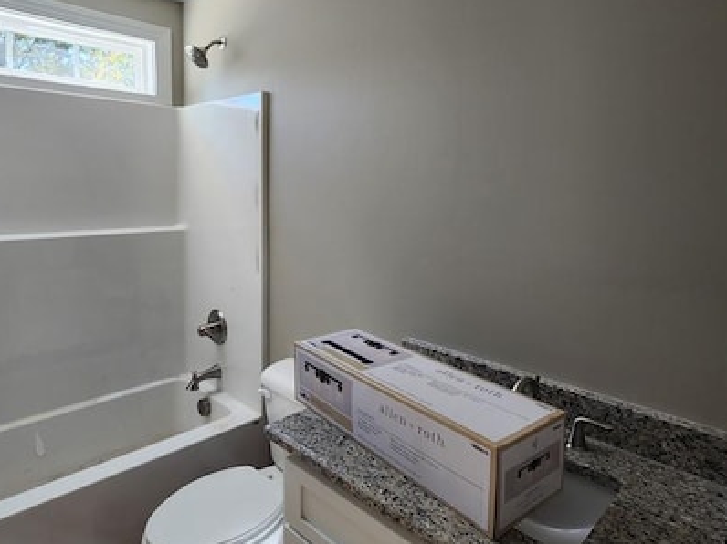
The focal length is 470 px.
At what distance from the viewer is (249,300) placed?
2.13 m

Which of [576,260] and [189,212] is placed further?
[189,212]

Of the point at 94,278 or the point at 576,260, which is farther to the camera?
the point at 94,278

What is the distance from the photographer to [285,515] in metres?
1.16

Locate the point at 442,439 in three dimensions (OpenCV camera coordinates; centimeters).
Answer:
(14, 30, 90)

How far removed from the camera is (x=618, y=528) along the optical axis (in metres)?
0.90

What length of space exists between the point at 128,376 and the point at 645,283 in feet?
7.68

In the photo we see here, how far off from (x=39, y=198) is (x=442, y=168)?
6.11 ft

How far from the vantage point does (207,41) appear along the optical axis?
7.22 feet

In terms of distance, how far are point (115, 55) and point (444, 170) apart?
1967mm

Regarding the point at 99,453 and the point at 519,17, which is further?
the point at 99,453

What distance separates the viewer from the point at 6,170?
1957 millimetres

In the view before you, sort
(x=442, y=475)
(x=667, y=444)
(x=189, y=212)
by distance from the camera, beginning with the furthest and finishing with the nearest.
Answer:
(x=189, y=212) > (x=667, y=444) > (x=442, y=475)

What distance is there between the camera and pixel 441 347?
148 cm

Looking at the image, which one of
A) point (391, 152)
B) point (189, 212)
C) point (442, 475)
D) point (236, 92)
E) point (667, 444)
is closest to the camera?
point (442, 475)

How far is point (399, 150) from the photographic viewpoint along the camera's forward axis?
149 centimetres

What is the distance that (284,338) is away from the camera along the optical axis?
205 cm

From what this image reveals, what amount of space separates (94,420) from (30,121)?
1.44 meters

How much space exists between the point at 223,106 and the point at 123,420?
164 cm

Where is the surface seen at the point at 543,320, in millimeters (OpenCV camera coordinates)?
(470, 118, 1271)

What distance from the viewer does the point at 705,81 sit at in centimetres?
95

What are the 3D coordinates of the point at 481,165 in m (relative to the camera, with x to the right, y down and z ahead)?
(0.33, -0.31, 1.31)

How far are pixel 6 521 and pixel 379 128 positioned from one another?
1695 millimetres
